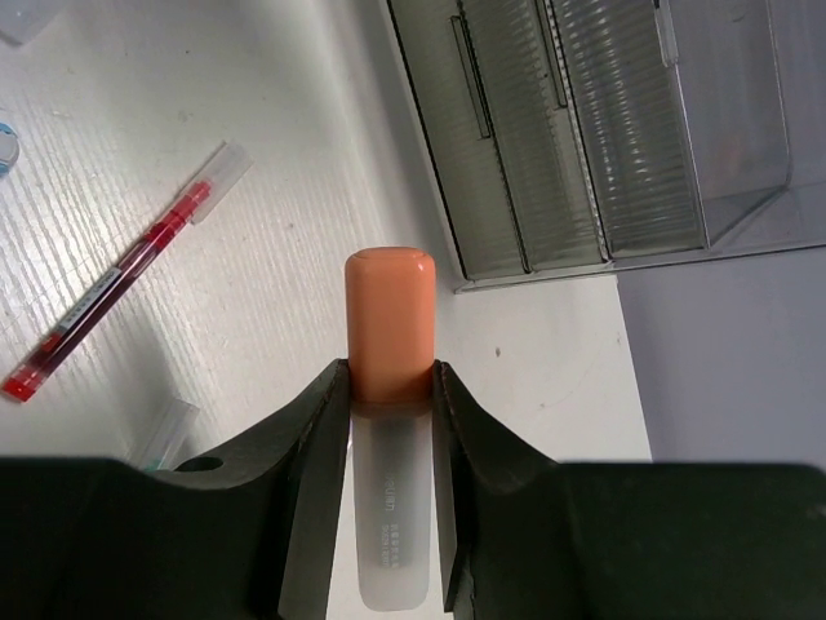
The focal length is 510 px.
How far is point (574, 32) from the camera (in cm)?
24.2
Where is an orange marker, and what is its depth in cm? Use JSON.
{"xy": [389, 324], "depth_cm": 12.9}
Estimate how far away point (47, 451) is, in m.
0.187
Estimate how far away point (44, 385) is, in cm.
18.8
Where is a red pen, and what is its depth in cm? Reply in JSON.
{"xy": [123, 277], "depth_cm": 20.4}
